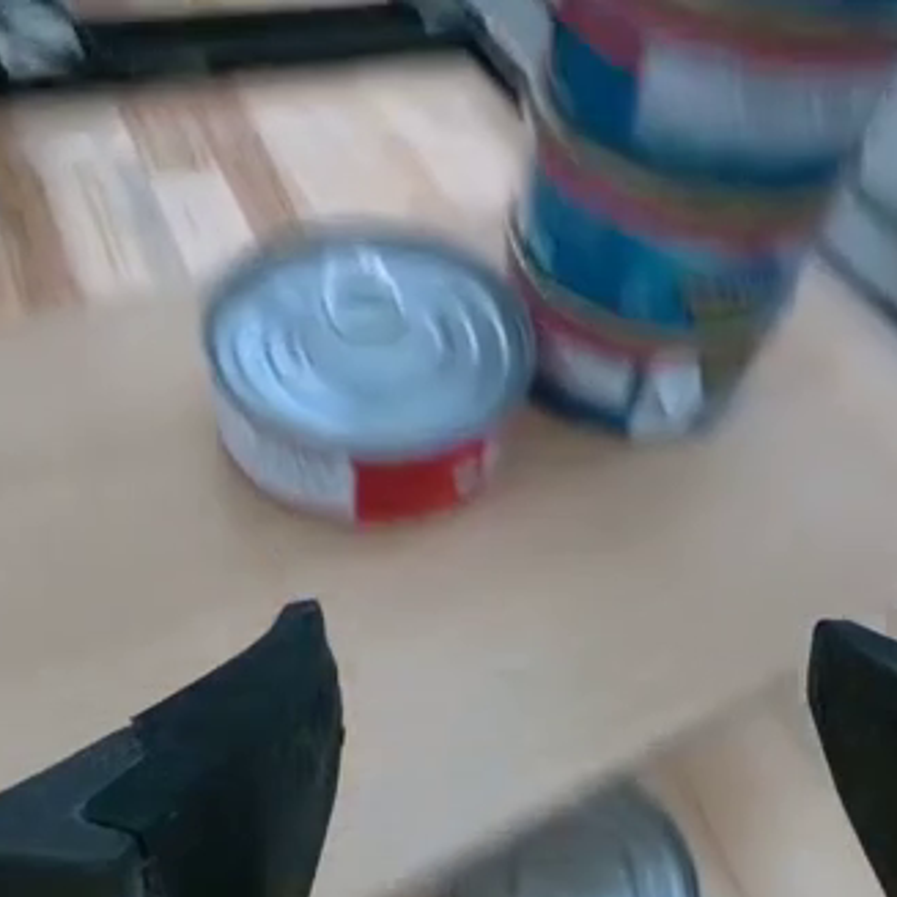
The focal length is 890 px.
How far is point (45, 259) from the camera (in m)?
0.491
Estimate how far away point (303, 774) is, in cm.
8.7
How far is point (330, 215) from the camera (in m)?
0.552
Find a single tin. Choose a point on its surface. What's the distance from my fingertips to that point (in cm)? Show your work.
Where the fingertips would meet: at (589, 648), depth ≈ 10.9 cm
Single tin: at (368, 357), depth ≈ 23.1 cm
Forward = object depth - fingertip depth = 23.1 - 10.9 = 12.2 cm
Right of the fingertips ≈ -4.5 cm
Down from the fingertips ≈ -5.5 cm
Distance = √(forward² + right² + down²) = √(12.2² + (-4.5)² + (-5.5)²) = 14.1 cm
